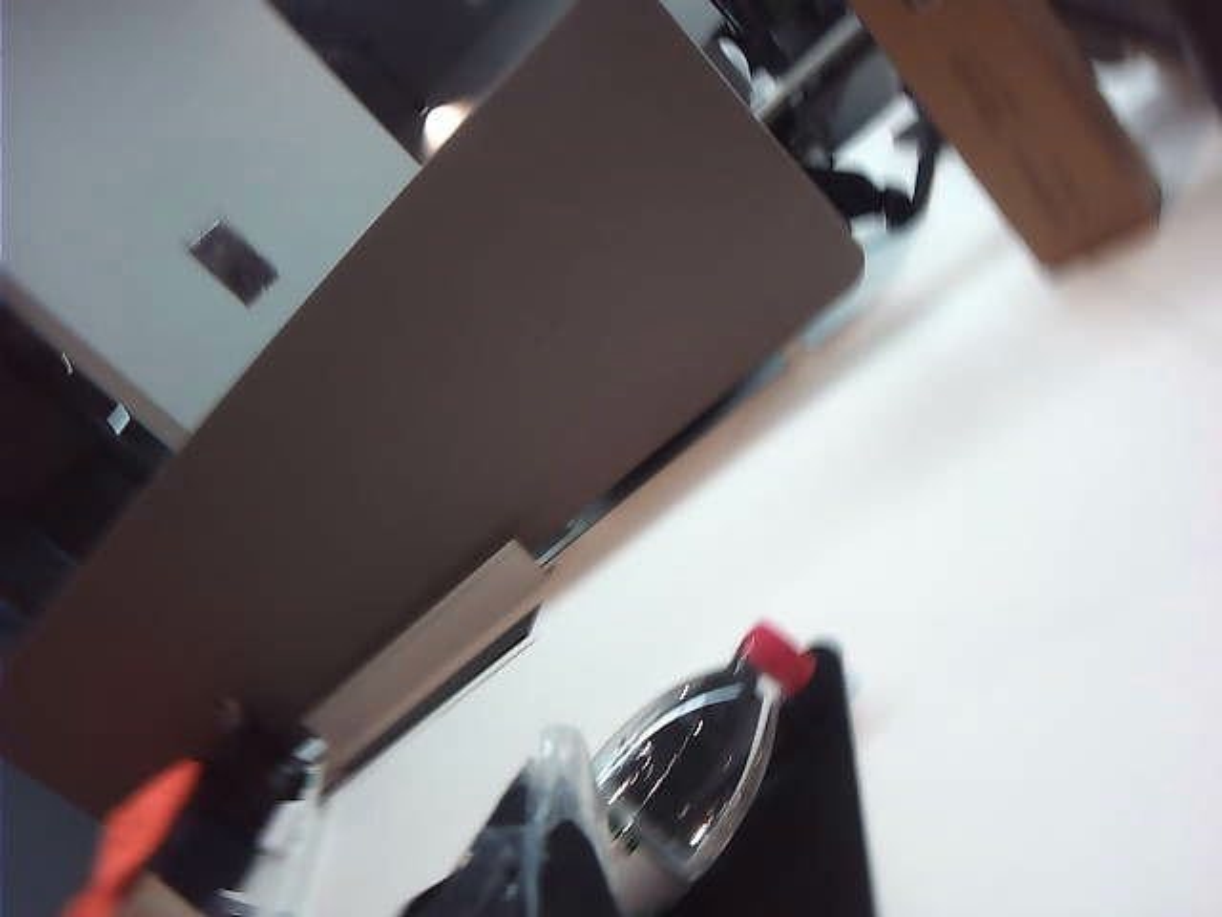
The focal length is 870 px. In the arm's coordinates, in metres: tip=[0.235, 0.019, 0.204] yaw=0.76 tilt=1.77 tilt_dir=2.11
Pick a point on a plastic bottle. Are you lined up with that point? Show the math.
Plastic bottle: at (697, 767)
Spot straight below the gripper: below the image
Gap right in the image ≈ -0.085 m
Gap up in the image ≈ 0.231 m
Image right, in the arm's axes = (cos(yaw), sin(yaw)) = (cos(0.76), sin(0.76)) = (0.725, 0.689)
Image up, in the arm's axes = (-sin(yaw), cos(yaw)) = (-0.689, 0.725)
Move = gap right × image right + gap up × image up = -0.085 × (0.725, 0.689) + 0.231 × (-0.689, 0.725) = (-0.221, 0.109) m
New position = tip + move = (0.235, 0.019) + (-0.221, 0.109) = (0.014, 0.128) m
Distance to move = √((-0.221)² + 0.109²) = 0.246 m
Lined up (within 0.02 m)? 0.246 ≥ 0.02, so no
